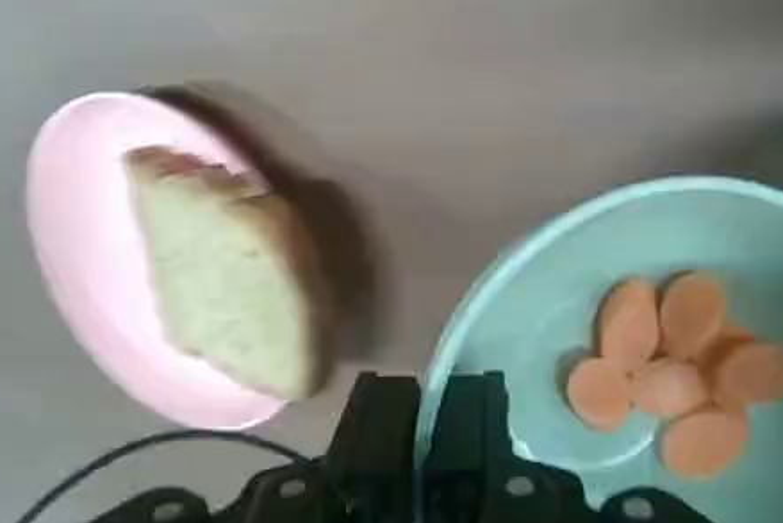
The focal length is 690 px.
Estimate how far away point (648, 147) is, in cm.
26.2
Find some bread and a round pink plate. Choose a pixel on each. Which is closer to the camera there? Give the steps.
Bread: pixel (229, 247), depth ≈ 31.0 cm
Round pink plate: pixel (82, 220), depth ≈ 40.4 cm
Comparison: 31.0 < 40.4
Closer: bread
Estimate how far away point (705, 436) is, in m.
0.179
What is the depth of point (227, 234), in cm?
30.7
